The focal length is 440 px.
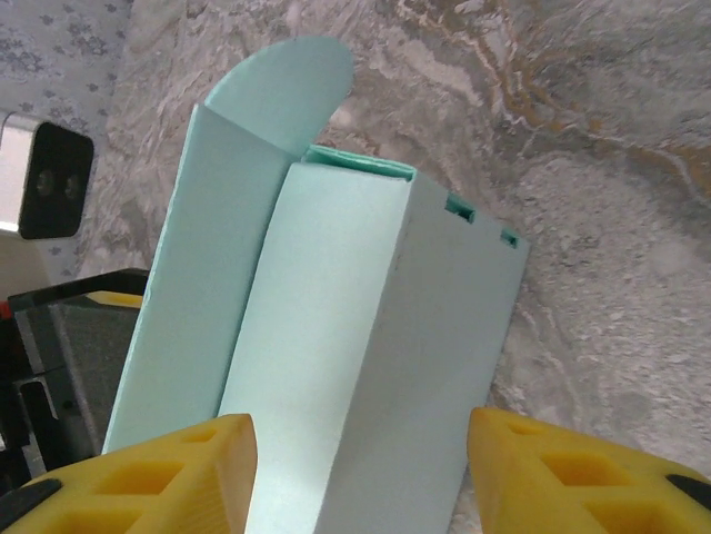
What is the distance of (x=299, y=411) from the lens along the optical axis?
11.3cm

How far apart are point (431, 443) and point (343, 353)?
0.212 feet

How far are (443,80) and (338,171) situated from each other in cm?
14.1

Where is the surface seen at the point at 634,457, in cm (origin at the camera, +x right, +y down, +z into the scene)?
(4.4, 3.0, 6.8)

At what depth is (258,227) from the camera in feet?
0.398

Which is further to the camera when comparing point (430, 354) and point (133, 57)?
point (133, 57)

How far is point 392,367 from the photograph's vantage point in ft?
0.387

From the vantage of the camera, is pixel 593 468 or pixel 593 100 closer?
pixel 593 468

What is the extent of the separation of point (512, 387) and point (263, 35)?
0.323 metres

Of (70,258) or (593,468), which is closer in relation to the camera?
(593,468)

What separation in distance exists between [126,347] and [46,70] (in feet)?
1.924

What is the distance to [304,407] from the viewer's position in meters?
0.112

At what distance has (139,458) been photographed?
0.072 metres

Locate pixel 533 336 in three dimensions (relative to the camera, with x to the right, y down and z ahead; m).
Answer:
(0.073, 0.028, 0.178)

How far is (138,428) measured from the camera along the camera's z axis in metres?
0.107

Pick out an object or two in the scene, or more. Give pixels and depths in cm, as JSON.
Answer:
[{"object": "box", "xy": [333, 289], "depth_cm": 11.2}]

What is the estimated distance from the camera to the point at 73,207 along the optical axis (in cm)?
17.4

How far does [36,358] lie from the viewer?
13.0 centimetres
